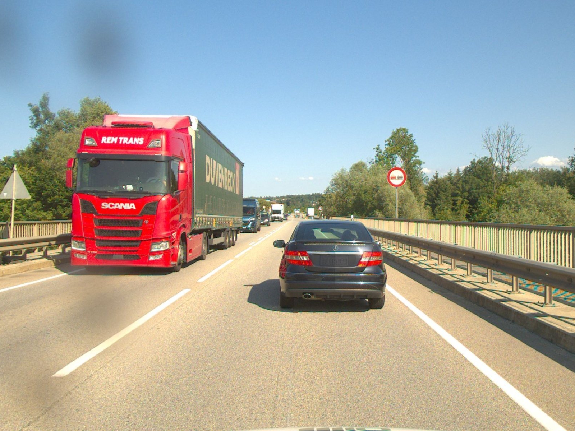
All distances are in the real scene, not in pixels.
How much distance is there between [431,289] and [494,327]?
406 centimetres

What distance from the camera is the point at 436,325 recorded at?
7.83 metres

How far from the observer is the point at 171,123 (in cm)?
1583

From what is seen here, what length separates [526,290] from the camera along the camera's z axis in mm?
9758

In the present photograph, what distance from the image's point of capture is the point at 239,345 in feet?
21.9

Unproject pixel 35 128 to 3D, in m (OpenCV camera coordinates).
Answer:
(-29.53, -9.72, 69.44)

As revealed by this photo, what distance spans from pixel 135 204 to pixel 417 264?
7369mm

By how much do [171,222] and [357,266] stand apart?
713 cm

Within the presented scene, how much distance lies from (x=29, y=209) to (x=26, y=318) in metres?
57.9

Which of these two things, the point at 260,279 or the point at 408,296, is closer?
the point at 408,296

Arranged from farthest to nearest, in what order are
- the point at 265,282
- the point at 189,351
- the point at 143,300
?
the point at 265,282, the point at 143,300, the point at 189,351

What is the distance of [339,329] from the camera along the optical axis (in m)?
7.62

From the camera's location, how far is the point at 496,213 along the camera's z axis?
47660mm

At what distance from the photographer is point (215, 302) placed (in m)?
9.98

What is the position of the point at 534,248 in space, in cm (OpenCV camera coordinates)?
(503, 63, 1163)

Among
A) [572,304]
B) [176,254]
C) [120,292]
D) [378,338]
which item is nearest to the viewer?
[378,338]

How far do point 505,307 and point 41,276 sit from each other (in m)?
10.7

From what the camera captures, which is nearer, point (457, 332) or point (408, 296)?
point (457, 332)

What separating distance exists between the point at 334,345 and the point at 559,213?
146 ft

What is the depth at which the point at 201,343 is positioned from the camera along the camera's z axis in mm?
6870

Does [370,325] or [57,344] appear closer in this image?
[57,344]

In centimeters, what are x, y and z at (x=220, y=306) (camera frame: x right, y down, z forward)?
(-109, 142, 954)

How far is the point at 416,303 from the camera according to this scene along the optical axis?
9.79 m
